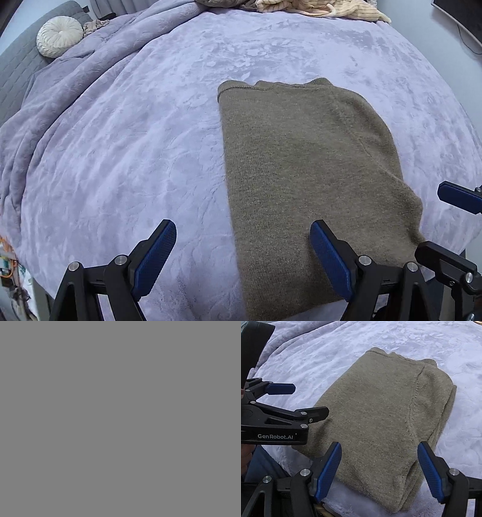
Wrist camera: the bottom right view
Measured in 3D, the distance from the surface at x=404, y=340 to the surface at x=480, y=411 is 29 cm.
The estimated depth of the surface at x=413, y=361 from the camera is 26 cm.
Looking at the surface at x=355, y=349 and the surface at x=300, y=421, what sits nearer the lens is the surface at x=300, y=421.
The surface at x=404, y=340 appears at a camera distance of 36 cm.
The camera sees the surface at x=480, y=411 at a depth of 19 cm.
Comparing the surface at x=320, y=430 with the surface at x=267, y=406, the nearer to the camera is the surface at x=267, y=406.
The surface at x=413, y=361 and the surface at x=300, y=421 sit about 24 cm from each other.
